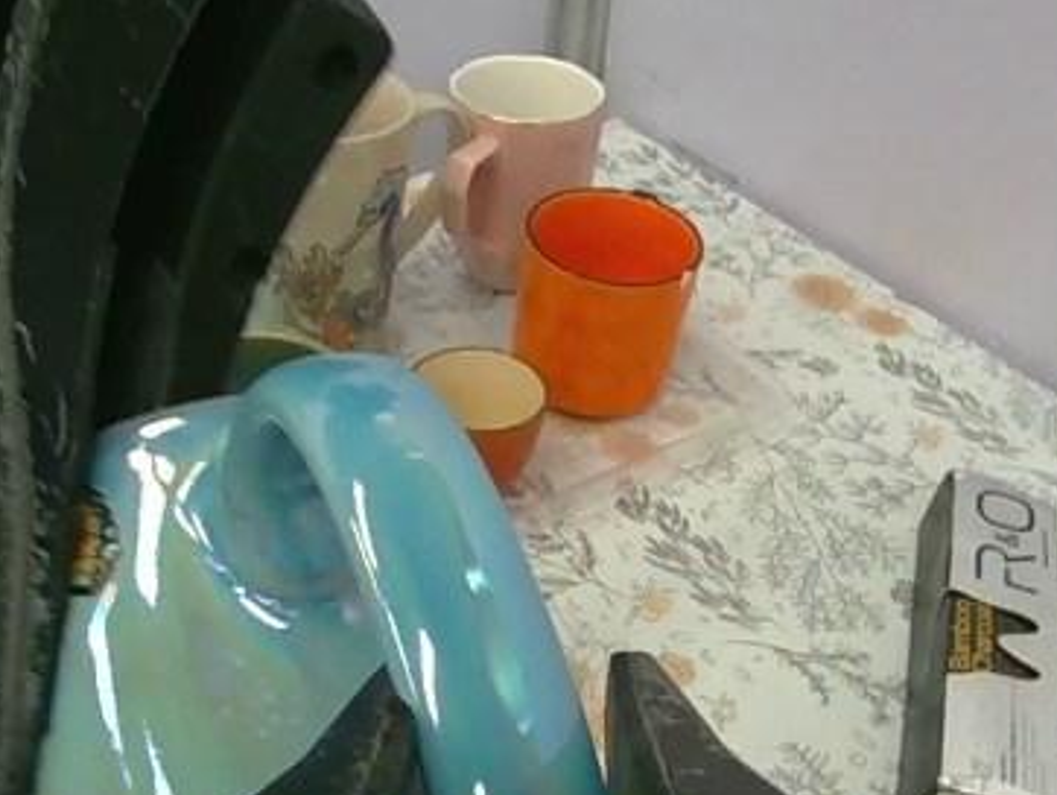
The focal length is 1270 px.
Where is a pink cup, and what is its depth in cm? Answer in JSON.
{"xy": [529, 97], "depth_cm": 68.0}
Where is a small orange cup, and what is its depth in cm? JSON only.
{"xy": [614, 246], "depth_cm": 64.7}
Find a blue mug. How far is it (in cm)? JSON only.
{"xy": [305, 559], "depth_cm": 15.6}
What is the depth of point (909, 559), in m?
0.59
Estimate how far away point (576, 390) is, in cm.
63.7
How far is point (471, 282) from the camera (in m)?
0.74
